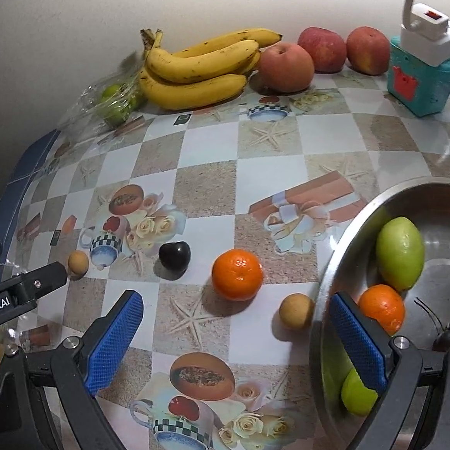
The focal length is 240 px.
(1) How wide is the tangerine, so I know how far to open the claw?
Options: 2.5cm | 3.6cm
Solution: 3.6cm
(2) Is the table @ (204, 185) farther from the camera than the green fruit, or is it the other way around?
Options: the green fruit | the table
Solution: the table
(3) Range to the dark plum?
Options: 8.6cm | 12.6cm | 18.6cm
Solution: 18.6cm
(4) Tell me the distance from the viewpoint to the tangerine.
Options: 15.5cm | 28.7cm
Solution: 15.5cm
